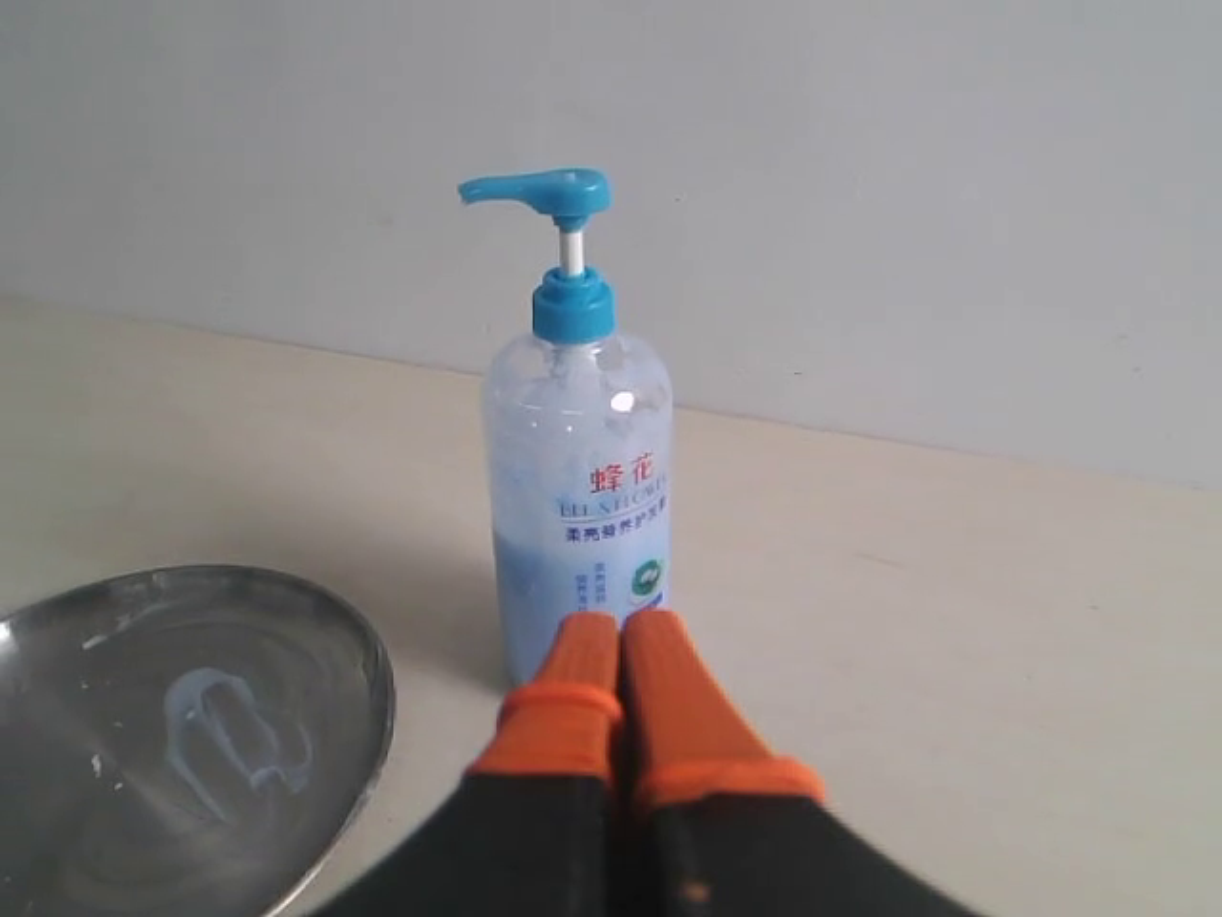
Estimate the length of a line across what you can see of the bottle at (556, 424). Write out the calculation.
Physical size ≈ 8.2 cm
Opposite edges: (486, 431), (670, 414)
Apparent size = √((670 − 486)² + (431 − 414)²) = 185 px
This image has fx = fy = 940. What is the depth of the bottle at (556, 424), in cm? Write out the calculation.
Distance = focal length × physical size ÷ apparent size = 940 × 8.2 ÷ 185 = 41.7 cm
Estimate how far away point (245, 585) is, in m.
0.543
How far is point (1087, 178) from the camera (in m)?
0.546
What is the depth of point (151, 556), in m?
0.592
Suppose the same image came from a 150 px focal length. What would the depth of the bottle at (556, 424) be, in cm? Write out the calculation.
Distance = focal length × physical size ÷ apparent size = 150 × 8.2 ÷ 185 = 6.6 cm
